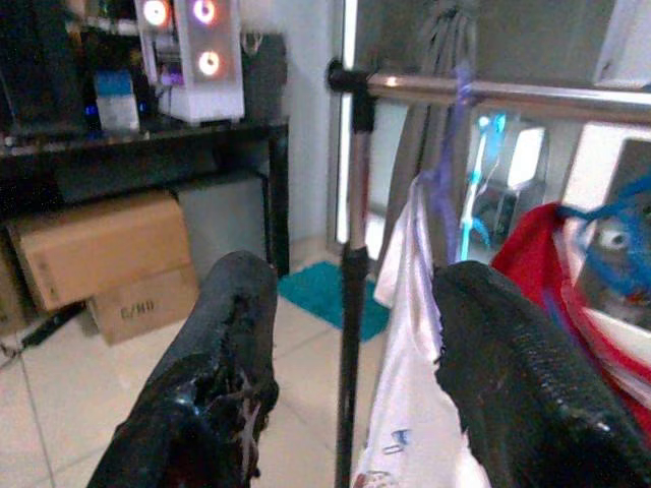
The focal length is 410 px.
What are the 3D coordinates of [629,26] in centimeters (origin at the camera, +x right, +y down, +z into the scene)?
(67.7, -46.6, 91.2)

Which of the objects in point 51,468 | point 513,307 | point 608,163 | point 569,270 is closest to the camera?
point 513,307

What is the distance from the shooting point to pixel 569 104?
0.25 meters

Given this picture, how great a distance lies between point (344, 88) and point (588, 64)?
3.032 feet

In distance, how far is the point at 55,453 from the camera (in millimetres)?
1008

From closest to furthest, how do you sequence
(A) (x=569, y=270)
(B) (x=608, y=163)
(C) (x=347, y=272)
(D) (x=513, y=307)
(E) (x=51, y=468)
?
(D) (x=513, y=307)
(A) (x=569, y=270)
(C) (x=347, y=272)
(B) (x=608, y=163)
(E) (x=51, y=468)

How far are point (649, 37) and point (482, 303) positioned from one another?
1145 mm

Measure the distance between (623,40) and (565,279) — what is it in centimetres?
93.1

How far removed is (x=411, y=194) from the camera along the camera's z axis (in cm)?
46.0

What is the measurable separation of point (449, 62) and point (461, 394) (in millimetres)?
1162

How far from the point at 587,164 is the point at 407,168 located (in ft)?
1.80

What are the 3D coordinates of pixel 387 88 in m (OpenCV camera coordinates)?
(0.055, -0.130, 0.360)

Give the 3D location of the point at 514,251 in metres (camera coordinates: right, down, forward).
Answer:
(0.158, 0.012, 0.341)

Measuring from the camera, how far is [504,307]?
0.07 meters

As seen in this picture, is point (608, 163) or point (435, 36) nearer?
point (608, 163)

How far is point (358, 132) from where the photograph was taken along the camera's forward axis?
395mm

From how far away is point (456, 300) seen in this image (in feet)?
0.29

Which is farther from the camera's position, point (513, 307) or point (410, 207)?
point (410, 207)

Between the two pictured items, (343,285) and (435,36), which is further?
(435,36)

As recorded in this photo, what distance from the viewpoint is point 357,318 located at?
46.6 cm

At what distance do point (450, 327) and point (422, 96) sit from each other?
282mm

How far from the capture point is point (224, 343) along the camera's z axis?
2.58 inches

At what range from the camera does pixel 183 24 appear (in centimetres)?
119.1
